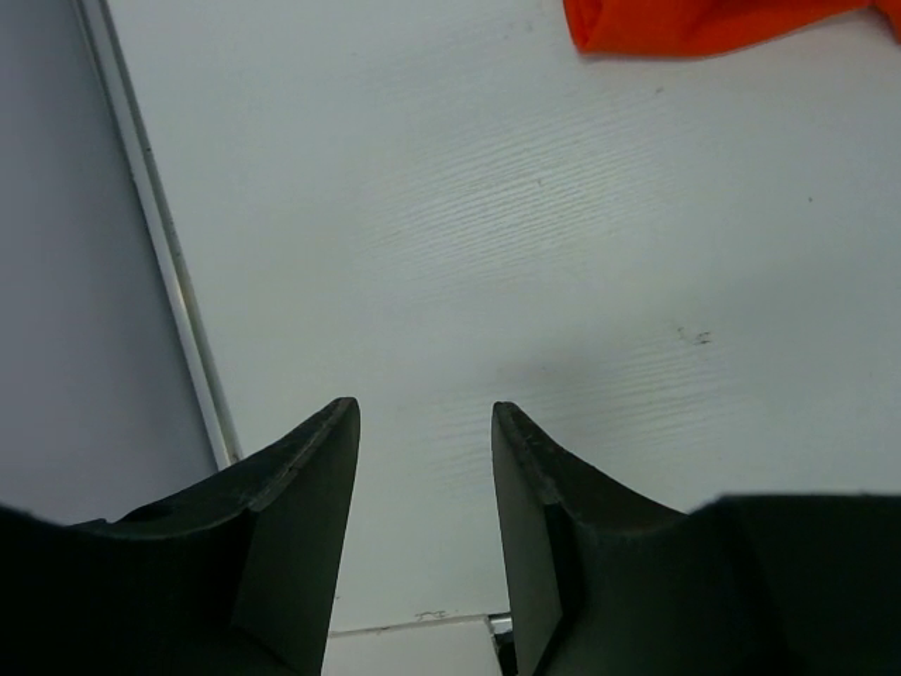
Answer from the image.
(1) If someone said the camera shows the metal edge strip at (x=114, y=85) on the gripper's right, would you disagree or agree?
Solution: disagree
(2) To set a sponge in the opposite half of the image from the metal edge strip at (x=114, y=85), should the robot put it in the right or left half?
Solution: right
